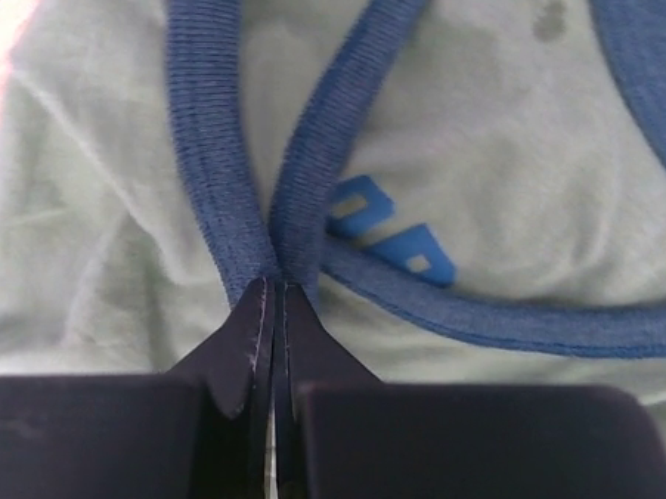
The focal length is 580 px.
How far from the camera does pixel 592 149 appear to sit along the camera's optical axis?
141 millimetres

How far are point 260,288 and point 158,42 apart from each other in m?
0.071

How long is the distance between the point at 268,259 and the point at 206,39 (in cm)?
5.7

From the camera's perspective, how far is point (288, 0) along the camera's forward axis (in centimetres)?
14.4

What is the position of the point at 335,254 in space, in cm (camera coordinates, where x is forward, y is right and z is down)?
(15.9, 0.1, 0.1)

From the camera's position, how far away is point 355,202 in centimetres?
15.4

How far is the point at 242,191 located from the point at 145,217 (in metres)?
0.036

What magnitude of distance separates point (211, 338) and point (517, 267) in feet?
0.287

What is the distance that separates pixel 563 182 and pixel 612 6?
0.041 metres

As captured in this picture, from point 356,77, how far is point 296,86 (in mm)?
17

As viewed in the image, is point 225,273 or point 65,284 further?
point 65,284

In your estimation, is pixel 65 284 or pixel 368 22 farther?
pixel 65 284

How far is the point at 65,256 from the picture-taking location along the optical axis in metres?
0.179

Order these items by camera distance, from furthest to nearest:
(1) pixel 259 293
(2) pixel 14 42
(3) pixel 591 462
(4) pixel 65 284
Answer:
(4) pixel 65 284 → (2) pixel 14 42 → (1) pixel 259 293 → (3) pixel 591 462

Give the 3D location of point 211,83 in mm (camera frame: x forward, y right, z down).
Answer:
(141, -30, -41)

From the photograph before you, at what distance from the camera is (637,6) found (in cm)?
13.2

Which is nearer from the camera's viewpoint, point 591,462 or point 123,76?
point 591,462

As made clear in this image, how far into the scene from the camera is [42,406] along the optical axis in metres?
0.033

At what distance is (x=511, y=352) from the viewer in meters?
0.167

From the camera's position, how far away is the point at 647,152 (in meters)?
0.141

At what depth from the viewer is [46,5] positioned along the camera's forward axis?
15.1 cm

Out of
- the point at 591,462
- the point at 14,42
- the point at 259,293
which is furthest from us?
the point at 14,42

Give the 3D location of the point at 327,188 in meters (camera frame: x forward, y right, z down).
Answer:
(0.146, -0.002, -0.016)
